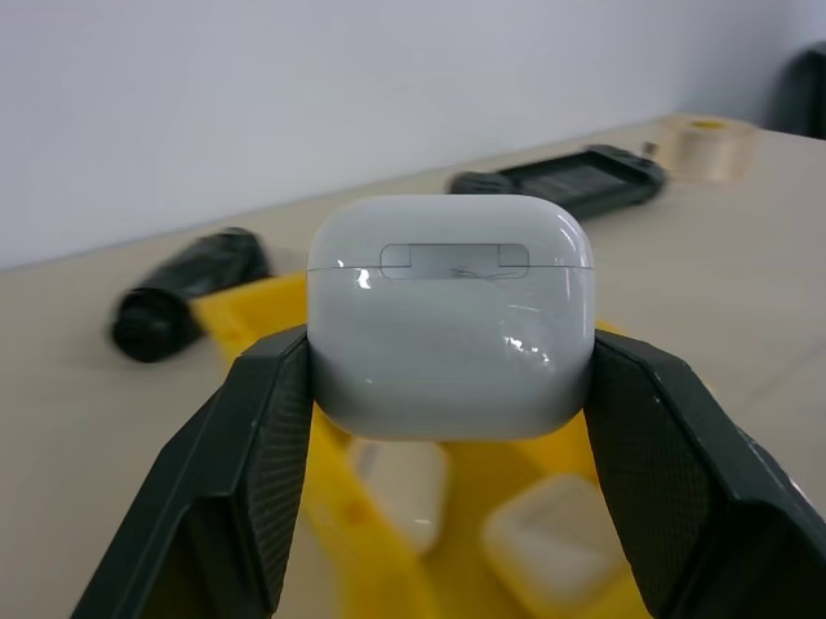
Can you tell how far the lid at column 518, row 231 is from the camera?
I'd say 8.9 cm.
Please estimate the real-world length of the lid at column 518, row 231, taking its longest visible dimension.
Somewhere around 4.8 cm.
